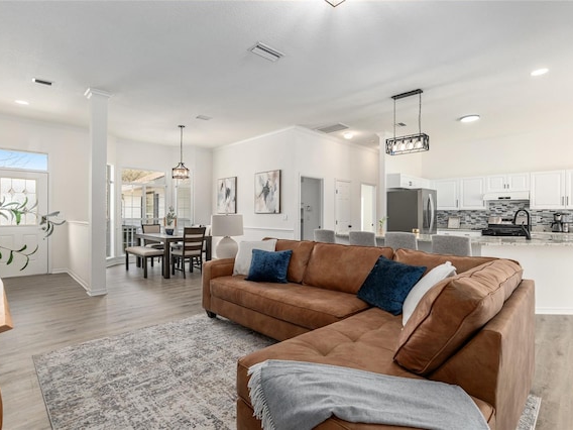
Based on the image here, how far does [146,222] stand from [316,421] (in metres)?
7.50

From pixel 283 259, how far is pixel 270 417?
2203 millimetres

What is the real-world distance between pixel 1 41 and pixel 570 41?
5.69 m

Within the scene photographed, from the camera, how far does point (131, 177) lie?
7471 millimetres

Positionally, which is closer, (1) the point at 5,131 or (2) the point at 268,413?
(2) the point at 268,413

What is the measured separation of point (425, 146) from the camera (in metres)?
4.33

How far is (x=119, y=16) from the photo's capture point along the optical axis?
2723 mm

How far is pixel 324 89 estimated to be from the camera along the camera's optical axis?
4.35m

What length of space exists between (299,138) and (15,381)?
5320 mm

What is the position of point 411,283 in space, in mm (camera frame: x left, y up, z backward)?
(-950, -520, -2417)

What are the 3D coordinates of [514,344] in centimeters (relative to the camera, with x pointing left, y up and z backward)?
(-105, -60, -147)

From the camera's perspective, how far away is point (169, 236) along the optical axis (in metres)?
5.92

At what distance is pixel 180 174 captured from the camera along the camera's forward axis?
6.18m

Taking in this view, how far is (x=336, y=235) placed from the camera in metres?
4.84

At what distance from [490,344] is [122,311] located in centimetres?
381

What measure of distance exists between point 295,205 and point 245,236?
168 centimetres

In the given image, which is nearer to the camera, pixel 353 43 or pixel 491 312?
pixel 491 312

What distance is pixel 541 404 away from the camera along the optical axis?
6.86ft

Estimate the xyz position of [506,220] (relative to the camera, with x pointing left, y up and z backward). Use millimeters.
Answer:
(-4631, -114, -6709)

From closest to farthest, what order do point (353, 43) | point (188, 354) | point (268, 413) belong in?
point (268, 413)
point (188, 354)
point (353, 43)

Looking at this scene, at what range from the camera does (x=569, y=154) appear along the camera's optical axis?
6.06 m

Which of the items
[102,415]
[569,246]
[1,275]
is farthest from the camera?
[1,275]

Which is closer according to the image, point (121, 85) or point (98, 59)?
point (98, 59)
